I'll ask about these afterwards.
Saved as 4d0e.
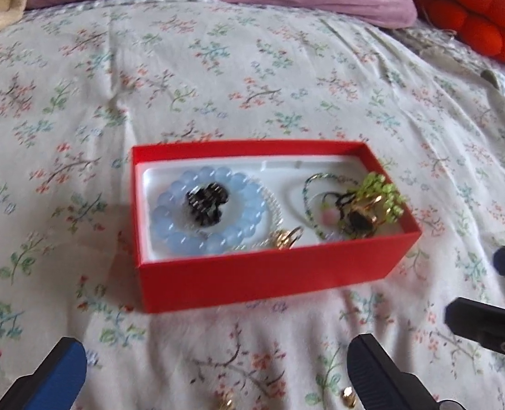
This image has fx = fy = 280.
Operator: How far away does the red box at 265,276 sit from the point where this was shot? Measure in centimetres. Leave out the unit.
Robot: 19.2
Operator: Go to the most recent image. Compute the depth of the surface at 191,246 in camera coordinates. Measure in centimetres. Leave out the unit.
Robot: 19.2
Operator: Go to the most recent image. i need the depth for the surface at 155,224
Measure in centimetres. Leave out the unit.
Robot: 19.3
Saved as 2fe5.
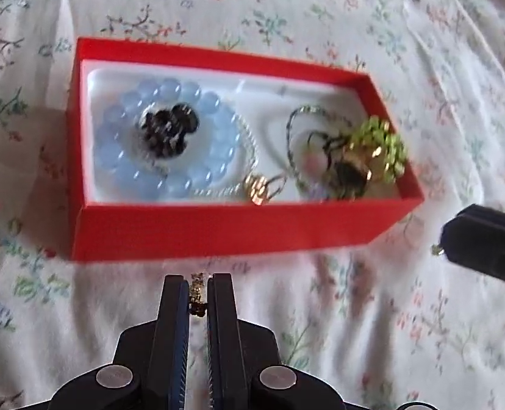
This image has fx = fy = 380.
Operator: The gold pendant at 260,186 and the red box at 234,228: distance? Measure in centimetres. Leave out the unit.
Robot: 2.9
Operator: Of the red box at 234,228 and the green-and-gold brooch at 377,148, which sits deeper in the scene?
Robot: green-and-gold brooch
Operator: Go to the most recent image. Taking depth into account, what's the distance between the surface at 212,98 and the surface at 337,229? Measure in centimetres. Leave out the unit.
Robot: 9.7
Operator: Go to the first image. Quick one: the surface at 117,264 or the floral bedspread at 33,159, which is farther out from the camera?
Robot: floral bedspread at 33,159
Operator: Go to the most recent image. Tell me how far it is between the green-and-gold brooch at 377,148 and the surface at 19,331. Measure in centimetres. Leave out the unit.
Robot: 20.3
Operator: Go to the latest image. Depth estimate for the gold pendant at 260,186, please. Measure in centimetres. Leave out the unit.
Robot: 22.2
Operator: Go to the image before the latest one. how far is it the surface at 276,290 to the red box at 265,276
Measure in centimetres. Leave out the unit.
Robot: 2.3
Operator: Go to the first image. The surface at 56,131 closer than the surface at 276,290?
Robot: no
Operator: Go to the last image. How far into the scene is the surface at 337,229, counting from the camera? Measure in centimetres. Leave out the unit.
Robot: 24.0
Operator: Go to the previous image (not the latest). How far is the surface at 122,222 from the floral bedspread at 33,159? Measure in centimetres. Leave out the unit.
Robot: 11.3
